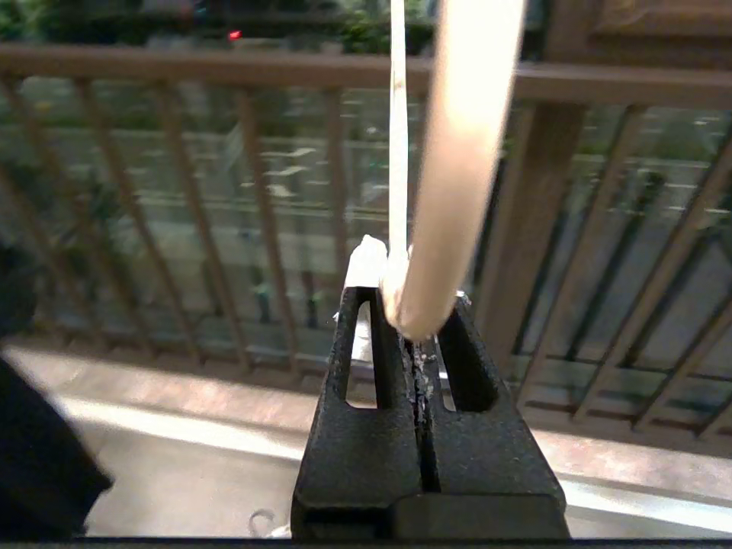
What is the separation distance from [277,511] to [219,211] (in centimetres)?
79.5

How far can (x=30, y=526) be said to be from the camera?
0.640 m

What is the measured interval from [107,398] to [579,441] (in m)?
1.105

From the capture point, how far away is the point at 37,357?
127.3 centimetres

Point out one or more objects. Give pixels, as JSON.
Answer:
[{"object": "hanger", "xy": [462, 152]}]

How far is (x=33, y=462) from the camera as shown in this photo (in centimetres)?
66.6

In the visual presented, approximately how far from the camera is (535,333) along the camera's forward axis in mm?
909

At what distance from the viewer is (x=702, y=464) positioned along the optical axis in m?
0.994

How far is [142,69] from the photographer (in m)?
0.598

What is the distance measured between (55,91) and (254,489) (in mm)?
1004

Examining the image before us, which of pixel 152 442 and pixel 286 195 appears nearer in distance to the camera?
pixel 286 195

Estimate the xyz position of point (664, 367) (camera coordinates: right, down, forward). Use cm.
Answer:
(53.0, 16.6, 89.1)

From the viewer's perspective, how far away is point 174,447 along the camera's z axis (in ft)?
4.328

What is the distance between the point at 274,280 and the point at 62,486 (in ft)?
1.543

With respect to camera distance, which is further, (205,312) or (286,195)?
(205,312)

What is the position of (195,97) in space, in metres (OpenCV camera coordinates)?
(-0.256, -0.264, 0.728)

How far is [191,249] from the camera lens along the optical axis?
978mm

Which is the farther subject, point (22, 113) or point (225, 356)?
point (225, 356)
